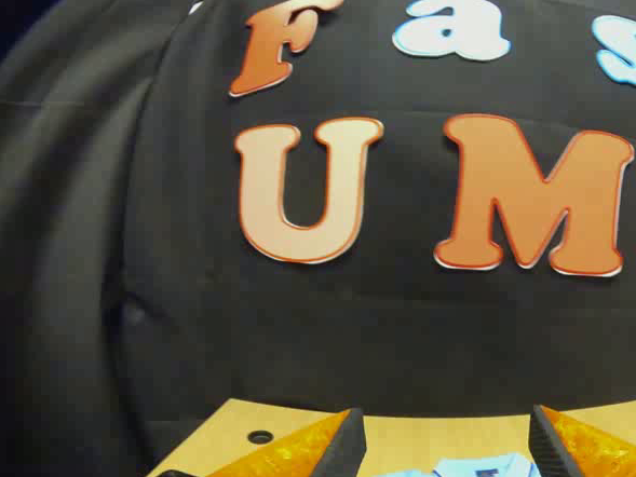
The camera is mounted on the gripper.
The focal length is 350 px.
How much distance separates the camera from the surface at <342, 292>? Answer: 67.5 centimeters
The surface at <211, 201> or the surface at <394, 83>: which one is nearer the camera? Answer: the surface at <394, 83>
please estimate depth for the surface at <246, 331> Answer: 76.4 centimeters
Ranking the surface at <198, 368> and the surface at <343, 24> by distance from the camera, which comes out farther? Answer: the surface at <198, 368>
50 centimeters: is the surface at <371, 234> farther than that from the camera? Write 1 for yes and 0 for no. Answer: 1
